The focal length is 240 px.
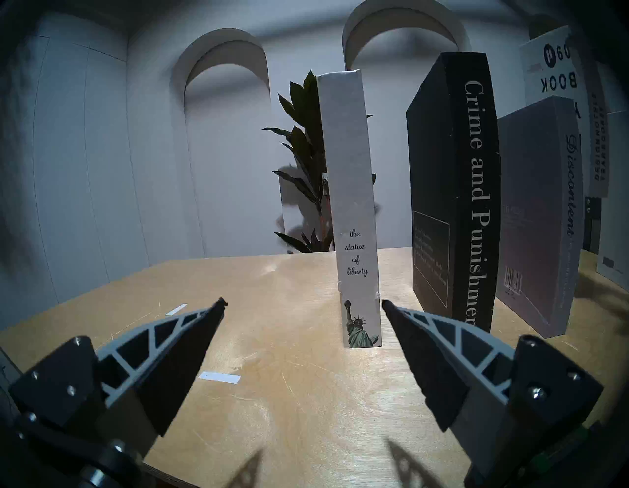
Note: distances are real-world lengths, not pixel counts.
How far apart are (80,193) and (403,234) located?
2.185 m

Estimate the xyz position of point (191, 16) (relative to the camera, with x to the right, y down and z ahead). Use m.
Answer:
(-0.878, -1.695, 1.423)

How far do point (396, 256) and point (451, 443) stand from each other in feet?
1.521

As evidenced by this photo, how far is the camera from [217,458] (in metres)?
0.135

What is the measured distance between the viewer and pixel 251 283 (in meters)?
0.486

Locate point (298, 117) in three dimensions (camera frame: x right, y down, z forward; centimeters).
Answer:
(-5.4, -64.1, 119.1)

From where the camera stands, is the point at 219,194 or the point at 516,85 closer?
the point at 516,85

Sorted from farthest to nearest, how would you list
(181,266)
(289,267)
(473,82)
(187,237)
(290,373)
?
(187,237), (181,266), (289,267), (290,373), (473,82)

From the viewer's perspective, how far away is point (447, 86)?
0.167 meters

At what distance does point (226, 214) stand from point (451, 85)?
73.81 inches

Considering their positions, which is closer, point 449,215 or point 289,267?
point 449,215

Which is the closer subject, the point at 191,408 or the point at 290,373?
the point at 191,408

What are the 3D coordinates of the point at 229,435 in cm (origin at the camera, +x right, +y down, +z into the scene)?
(-5.8, 14.1, 15.5)

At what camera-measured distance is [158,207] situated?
1.768m

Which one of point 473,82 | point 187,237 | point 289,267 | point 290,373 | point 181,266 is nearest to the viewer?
point 473,82

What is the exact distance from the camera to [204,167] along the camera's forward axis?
1839mm

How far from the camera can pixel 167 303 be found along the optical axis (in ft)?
1.370

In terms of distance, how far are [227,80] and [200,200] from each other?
953 millimetres

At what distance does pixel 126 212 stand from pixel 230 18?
5.267ft

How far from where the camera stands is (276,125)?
4.970 ft

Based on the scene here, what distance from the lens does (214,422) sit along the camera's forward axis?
0.546 ft

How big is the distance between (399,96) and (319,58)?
571mm

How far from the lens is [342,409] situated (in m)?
0.172
